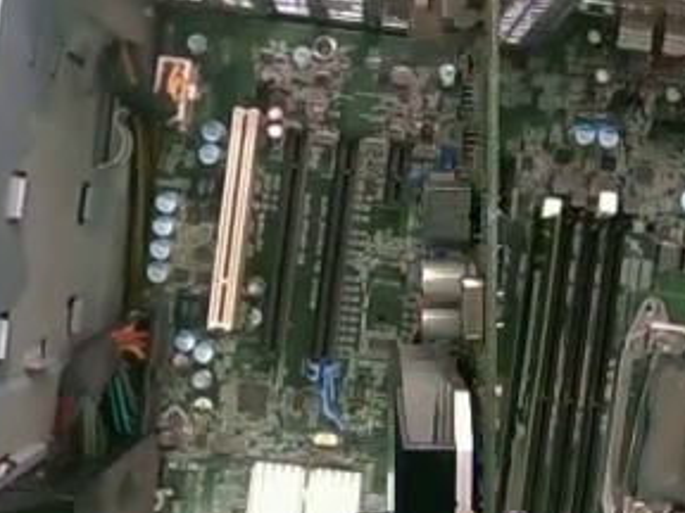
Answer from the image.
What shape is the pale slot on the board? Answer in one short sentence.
It is a long, narrow rectangle.

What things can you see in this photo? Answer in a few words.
Green circuit boards, slots, capacitors, wires, metal casing

The motherboard at pixel <329, 459> — depth?
14.7 inches

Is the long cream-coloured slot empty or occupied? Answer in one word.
Empty

